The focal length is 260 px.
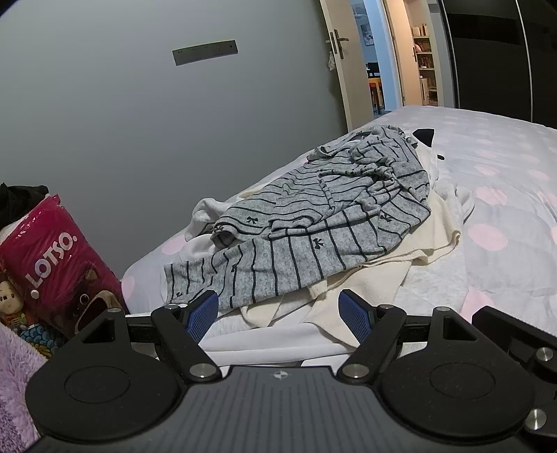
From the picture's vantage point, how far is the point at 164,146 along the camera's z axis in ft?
3.673

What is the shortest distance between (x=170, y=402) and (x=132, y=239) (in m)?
1.282

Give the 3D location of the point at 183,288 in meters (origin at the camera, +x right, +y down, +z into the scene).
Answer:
(-0.141, 0.080, 0.349)

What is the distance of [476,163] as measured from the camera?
480 millimetres

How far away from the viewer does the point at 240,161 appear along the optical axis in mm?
1446

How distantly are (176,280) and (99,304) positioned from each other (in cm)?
65.7

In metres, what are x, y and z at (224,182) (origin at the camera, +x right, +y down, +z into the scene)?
(-0.316, -0.282, 1.412)

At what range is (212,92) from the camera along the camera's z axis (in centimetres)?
119.8

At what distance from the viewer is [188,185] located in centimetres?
126.7

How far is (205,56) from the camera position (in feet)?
3.601

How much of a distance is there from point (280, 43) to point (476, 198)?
1.579m

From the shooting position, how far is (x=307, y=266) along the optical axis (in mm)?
267

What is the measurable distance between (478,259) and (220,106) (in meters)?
1.355

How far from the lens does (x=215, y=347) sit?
0.223 m

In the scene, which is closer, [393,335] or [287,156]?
[393,335]

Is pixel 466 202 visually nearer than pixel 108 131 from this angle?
Yes

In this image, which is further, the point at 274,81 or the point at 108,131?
the point at 274,81
